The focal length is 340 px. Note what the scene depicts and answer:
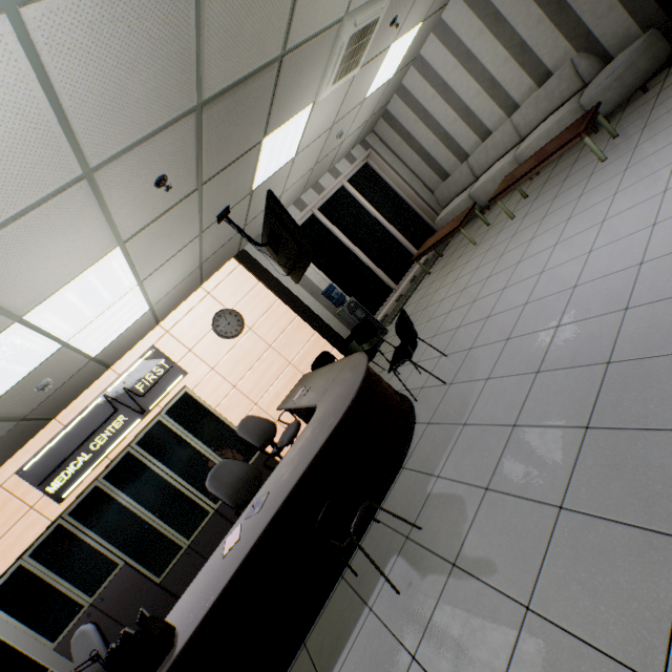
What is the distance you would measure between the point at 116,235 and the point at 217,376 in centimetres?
343

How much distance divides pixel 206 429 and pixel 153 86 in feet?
14.6

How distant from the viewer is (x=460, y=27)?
6.09 metres

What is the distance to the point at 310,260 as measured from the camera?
406 centimetres

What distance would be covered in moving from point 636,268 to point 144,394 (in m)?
6.25

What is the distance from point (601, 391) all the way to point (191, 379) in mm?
5612

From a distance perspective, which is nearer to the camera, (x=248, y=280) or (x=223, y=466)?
(x=223, y=466)

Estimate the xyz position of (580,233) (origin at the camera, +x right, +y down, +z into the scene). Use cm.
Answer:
(260, -109, 358)

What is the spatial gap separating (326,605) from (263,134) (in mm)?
4609

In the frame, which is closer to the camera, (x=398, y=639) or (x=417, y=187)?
(x=398, y=639)

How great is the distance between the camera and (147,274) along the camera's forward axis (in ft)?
13.2

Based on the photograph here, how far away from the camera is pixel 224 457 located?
17.2 feet

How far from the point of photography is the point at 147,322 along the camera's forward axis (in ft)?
17.3

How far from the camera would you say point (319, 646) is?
7.79 feet

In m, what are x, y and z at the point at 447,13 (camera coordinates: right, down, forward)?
(2.01, -5.81, 6.04)

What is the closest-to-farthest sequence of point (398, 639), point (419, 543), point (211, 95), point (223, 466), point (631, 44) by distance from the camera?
point (398, 639) → point (419, 543) → point (211, 95) → point (223, 466) → point (631, 44)

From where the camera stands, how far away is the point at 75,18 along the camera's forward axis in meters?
1.51

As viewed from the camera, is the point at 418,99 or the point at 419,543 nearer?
the point at 419,543

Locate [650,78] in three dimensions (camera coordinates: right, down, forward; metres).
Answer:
(4.86, -3.99, 5.20)

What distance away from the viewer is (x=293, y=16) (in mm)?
2738

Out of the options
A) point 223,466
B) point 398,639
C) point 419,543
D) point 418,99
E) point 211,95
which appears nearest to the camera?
point 398,639

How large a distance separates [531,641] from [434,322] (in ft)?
13.4

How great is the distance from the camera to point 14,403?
144 inches
